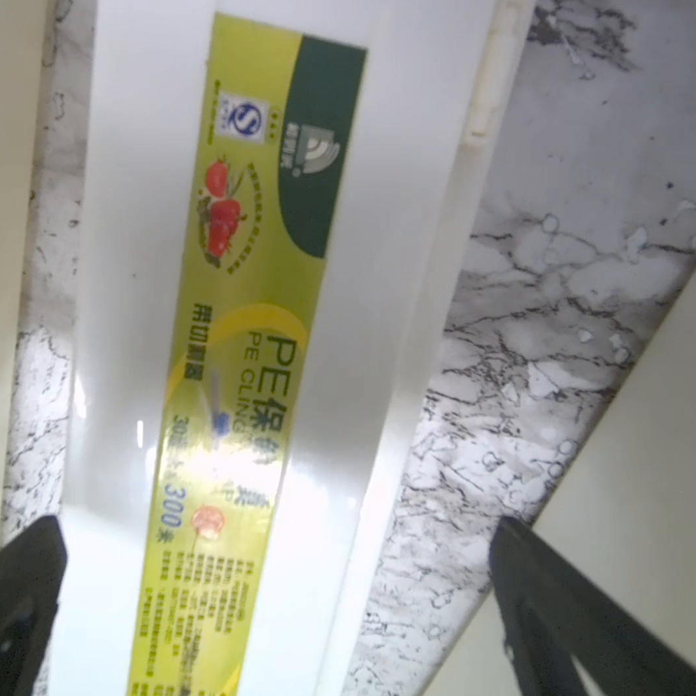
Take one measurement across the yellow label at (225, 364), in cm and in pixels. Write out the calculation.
Physical size ~ 2.7 cm
Endpoints: (171, 357), (301, 376)
Size in the image = sqrt((301 - 171)**2 + (376 - 357)**2) = 131 px
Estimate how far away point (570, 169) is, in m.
0.126
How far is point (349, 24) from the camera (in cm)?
7.8
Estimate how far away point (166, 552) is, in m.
0.101
